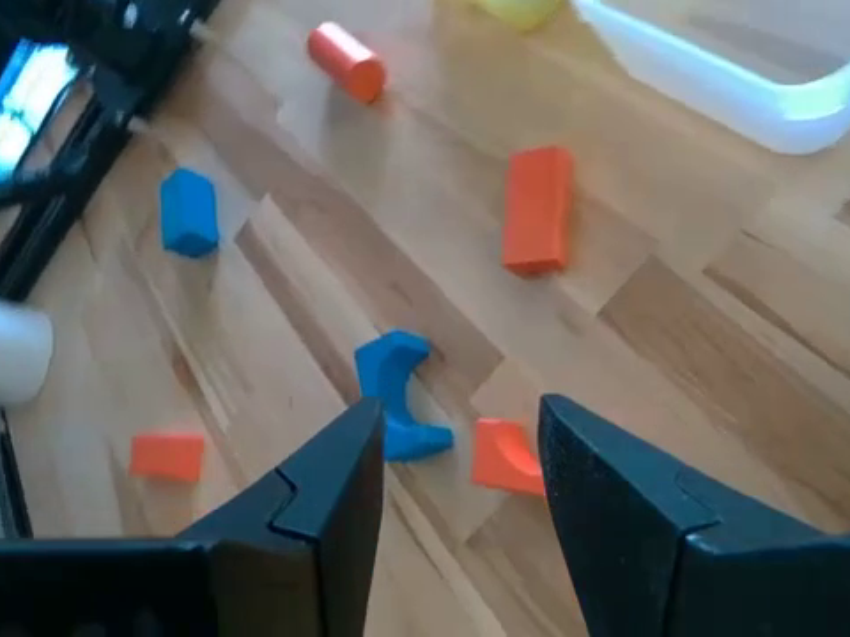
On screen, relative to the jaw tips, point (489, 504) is lower.
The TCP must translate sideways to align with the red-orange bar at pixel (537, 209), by 5 cm right.
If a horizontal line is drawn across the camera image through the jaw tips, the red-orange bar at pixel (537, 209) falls above it.
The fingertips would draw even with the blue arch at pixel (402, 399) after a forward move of 18 cm.
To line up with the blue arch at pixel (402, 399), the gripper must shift left.
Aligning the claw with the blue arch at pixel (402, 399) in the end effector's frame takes 2 cm left and 9 cm down.
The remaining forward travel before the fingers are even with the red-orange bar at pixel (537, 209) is 19 cm.
